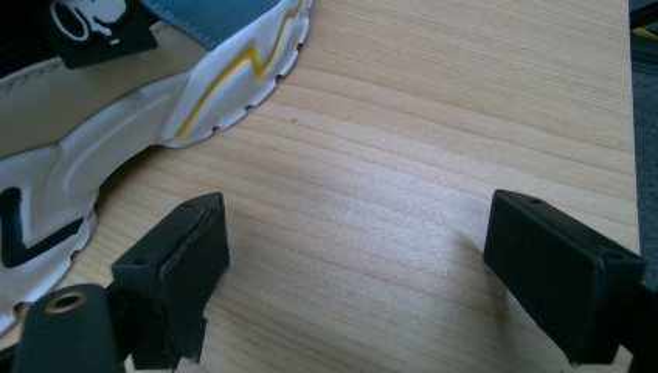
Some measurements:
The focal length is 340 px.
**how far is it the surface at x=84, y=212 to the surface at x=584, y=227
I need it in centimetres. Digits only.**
13.1

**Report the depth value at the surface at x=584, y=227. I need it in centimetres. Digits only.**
6.7

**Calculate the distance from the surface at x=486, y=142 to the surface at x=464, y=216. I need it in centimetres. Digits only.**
3.2

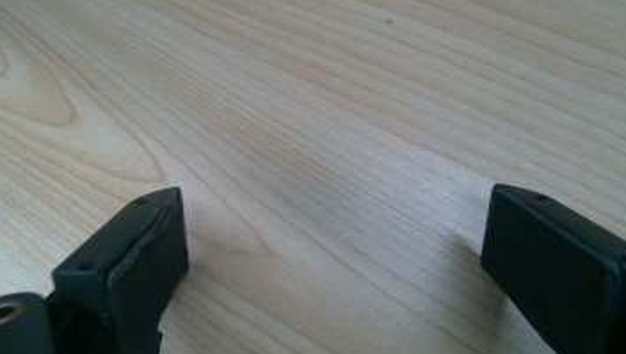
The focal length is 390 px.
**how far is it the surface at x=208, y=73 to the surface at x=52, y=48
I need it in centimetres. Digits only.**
6.3

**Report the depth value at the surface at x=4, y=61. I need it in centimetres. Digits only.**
14.0

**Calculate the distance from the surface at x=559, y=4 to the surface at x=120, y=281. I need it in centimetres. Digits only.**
18.3

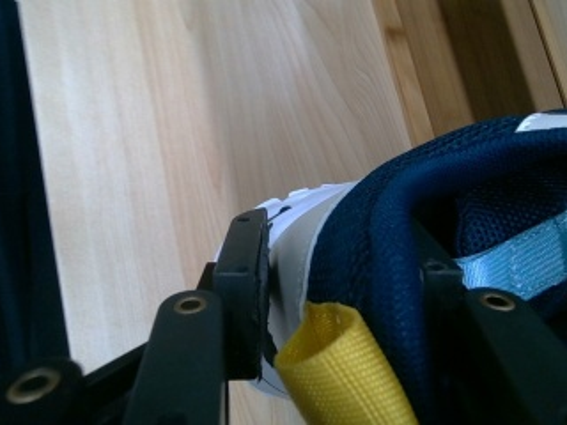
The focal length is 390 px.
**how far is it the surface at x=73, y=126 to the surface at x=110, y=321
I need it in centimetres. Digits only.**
14.8

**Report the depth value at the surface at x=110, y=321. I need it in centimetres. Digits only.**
27.3

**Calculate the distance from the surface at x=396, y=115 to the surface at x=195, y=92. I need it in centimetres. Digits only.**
18.8

